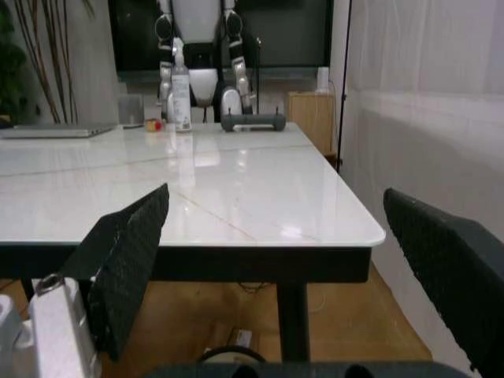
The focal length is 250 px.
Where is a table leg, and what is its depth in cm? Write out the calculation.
Location: (291, 295)
Opposite edges: (279, 323), (307, 321)
Apparent size = √((307 - 279)² + (323 - 321)²) = 28 px
True size ≈ 4.3 cm
Distance from the camera = focal length × true size / apparent size = 250 × 4.3 / 28 = 38.4 cm
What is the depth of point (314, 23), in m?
2.196
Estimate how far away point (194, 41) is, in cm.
103.1
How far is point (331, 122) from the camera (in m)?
2.215
